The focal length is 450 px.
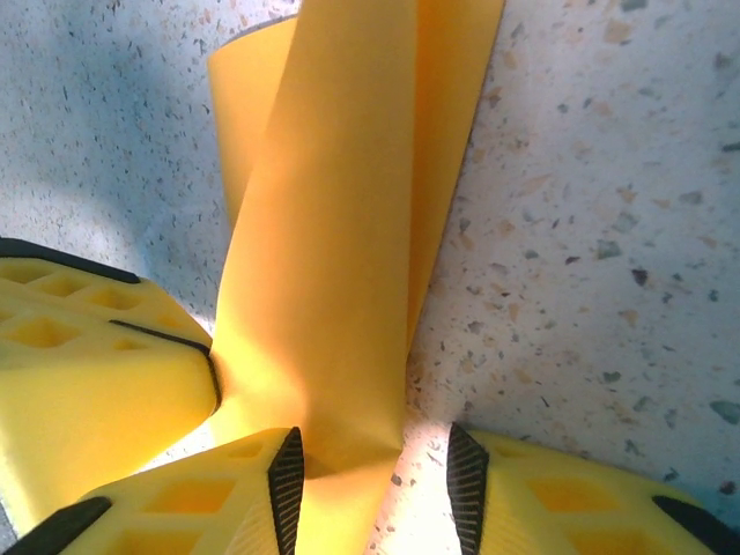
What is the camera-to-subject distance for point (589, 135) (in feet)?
0.207

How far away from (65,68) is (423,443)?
0.645ft

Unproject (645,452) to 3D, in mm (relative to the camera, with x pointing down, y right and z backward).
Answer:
(26, 42, -69)

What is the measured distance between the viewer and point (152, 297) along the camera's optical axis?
0.107m

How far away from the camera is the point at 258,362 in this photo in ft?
0.329

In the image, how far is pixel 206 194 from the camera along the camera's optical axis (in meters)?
0.132

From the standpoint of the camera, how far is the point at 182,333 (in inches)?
3.75

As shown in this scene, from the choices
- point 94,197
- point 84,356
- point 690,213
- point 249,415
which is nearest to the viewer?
point 690,213

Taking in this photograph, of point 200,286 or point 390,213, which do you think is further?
point 200,286

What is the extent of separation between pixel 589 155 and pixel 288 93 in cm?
5.8

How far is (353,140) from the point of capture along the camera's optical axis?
0.271ft

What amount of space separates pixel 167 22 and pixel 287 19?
5.2cm

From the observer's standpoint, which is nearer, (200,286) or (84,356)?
(84,356)

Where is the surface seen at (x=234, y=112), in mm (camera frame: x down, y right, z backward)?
(-41, -34, -110)

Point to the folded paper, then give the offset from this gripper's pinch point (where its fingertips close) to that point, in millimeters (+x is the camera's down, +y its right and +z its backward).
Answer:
(335, 254), offset (-40, -9, 2)

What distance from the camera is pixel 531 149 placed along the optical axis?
0.069m

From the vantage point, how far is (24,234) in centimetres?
28.5

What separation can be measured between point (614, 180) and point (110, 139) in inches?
6.76
